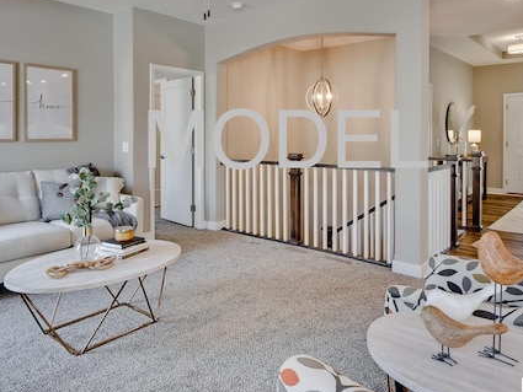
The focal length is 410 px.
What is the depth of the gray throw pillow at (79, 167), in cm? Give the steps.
Edge pixels: (65, 169), (99, 172)
Real size: about 36.8 cm
Apparent size = sqrt((99 - 65)^2 + (172 - 169)^2) = 34 px
Depth = focal length * real size / apparent size = 410 * 36.8 / 34 = 443.8 cm
